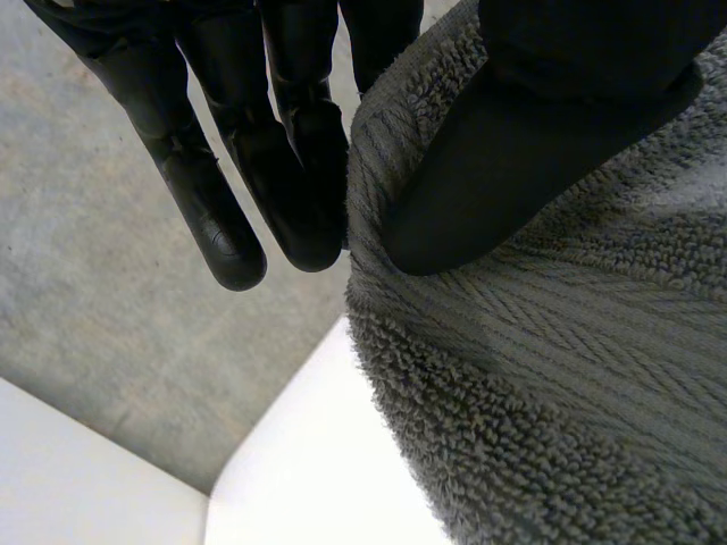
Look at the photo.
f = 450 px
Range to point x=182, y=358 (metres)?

0.547

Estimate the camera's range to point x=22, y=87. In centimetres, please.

47.5

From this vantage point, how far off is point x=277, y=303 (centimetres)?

56.9

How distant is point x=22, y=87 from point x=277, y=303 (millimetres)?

362

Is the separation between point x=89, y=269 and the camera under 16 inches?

No

